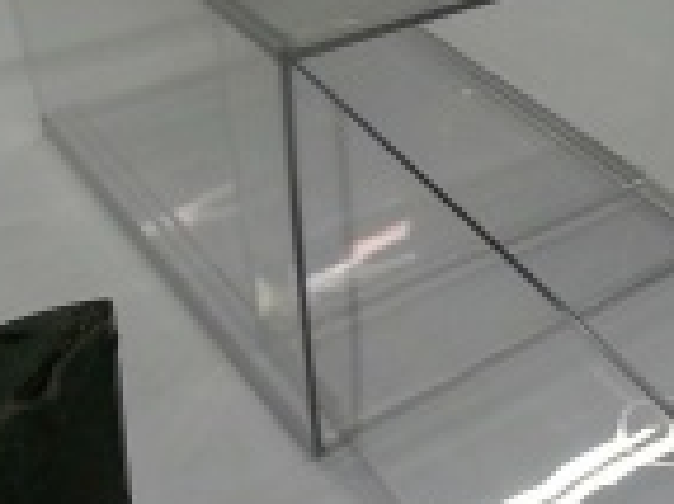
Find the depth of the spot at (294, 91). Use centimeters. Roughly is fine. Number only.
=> 19
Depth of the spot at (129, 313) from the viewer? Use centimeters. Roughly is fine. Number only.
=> 30
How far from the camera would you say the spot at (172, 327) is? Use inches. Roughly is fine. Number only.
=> 12
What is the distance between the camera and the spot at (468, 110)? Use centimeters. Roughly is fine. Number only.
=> 31
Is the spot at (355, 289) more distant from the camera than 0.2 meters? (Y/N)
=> Y
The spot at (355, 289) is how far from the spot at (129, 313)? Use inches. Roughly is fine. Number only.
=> 3
